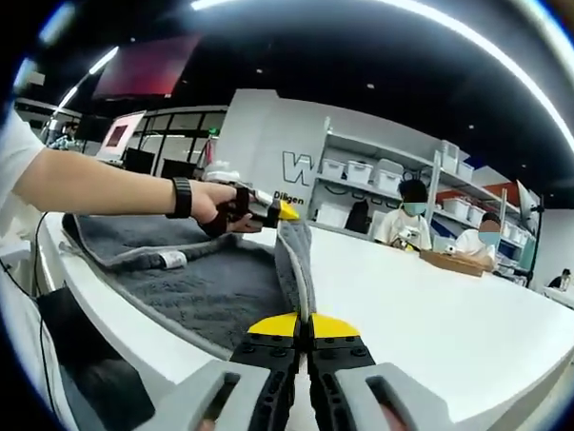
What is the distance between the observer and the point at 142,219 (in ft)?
1.12

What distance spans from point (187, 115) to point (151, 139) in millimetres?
1184

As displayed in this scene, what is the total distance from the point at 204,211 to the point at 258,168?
2870 millimetres

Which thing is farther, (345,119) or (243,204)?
(345,119)

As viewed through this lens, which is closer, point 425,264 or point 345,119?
point 425,264

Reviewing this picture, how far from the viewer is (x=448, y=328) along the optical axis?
0.593 feet

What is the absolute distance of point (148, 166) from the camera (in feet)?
8.85

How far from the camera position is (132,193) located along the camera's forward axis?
0.621 feet

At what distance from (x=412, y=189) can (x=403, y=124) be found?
6.886ft

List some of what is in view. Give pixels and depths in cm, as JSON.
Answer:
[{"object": "shelves", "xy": [373, 189], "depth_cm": 214.3}, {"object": "small white label", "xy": [170, 260], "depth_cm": 20.5}, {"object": "black wristband", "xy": [180, 197], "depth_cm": 23.5}, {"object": "table", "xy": [430, 318], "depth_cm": 21.6}, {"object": "towel", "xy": [221, 289], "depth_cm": 20.2}]

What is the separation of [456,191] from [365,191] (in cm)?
166.4

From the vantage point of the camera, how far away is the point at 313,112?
9.475 ft

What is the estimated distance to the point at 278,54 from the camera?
2.04 meters

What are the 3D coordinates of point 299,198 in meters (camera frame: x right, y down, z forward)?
(0.182, -0.253, 2.962)

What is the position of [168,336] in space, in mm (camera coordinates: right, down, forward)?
(-89, 88, 110)

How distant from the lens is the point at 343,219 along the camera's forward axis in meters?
2.46

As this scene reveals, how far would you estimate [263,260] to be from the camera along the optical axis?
1.127ft

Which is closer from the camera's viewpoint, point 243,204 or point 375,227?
point 243,204
